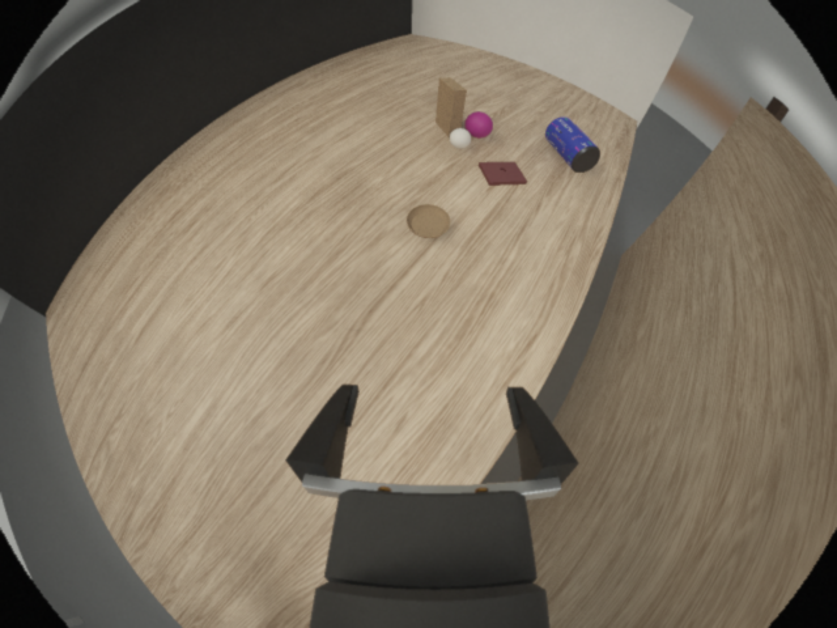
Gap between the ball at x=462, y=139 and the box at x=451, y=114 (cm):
1.5
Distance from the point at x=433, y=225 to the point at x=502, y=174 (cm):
17.3
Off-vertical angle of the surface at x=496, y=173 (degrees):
89
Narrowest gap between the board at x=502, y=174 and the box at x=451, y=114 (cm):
9.8
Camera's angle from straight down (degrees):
23
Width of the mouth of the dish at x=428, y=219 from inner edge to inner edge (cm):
6.0
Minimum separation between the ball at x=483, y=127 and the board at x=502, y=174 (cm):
7.3
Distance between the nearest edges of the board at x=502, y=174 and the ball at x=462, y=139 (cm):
4.5
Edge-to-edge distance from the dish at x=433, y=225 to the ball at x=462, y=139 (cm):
16.5
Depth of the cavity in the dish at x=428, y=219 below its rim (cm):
0.9
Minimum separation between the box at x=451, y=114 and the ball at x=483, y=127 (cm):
0.8
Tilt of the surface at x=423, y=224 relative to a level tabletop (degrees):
0
